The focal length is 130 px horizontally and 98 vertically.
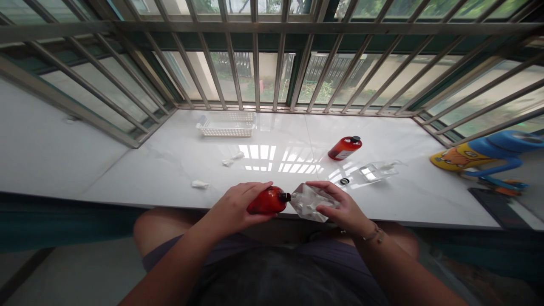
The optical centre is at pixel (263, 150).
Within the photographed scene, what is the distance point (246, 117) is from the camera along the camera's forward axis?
682 mm

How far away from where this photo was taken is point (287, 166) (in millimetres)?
2085

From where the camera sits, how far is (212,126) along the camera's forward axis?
719 mm

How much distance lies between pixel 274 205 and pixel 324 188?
126 millimetres

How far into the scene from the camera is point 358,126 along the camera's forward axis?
2.729ft

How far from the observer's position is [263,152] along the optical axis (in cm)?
125.8

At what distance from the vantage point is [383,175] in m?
0.456

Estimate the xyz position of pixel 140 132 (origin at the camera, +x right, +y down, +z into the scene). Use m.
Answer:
(-0.601, -0.118, 0.640)

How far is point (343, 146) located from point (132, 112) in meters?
1.837

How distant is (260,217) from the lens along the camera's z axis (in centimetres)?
27.4

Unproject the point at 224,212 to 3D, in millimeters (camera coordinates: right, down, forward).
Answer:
(-76, 157, 254)

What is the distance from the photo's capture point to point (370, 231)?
0.823 ft

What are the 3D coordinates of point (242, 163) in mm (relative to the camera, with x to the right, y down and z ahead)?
(-257, 198, 1584)

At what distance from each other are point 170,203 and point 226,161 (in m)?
0.268

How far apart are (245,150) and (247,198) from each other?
109.0 cm

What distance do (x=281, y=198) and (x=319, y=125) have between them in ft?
2.443

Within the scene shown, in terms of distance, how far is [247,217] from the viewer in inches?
10.41
